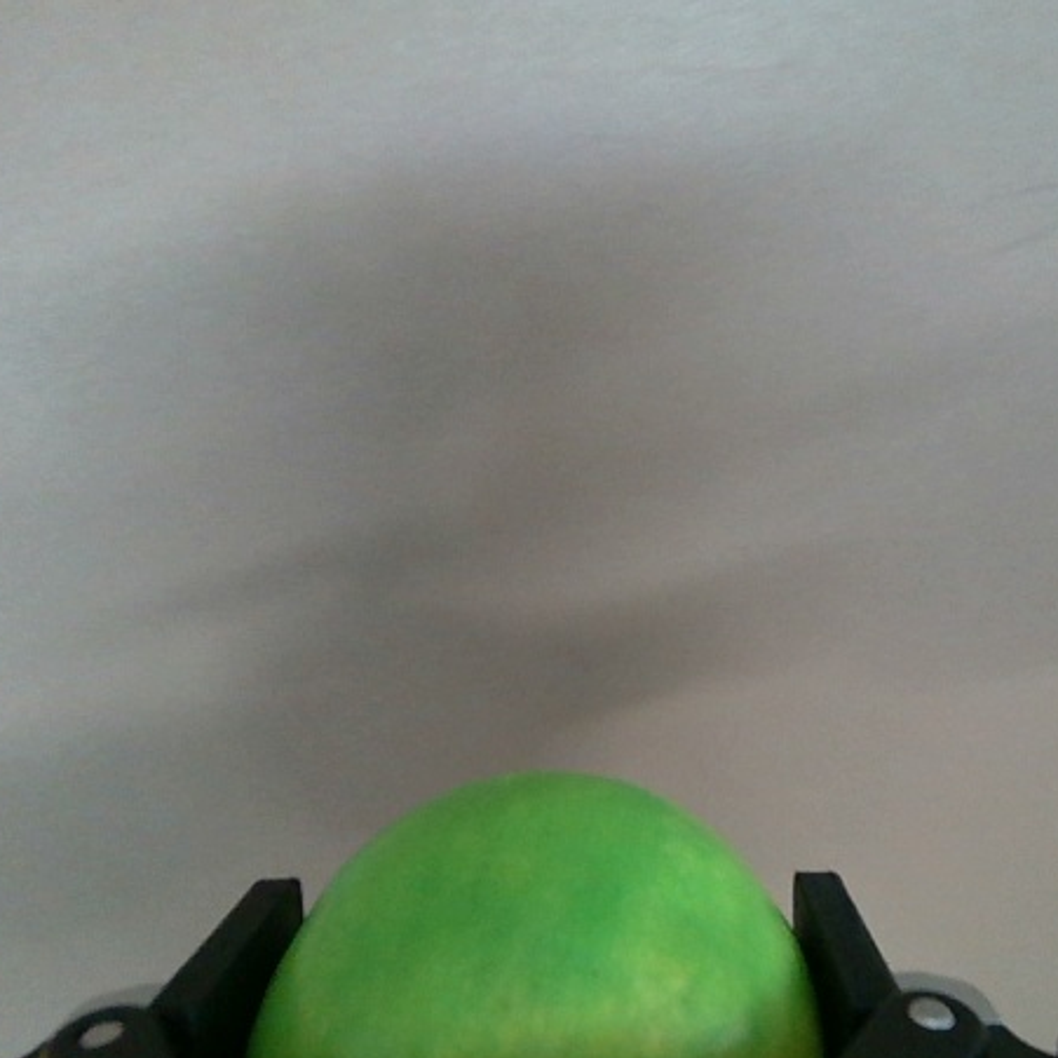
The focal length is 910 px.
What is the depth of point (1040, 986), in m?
0.33
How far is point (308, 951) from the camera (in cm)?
11.9
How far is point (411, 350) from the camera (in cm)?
22.8
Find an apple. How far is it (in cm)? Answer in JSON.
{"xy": [547, 951], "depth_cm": 10.8}
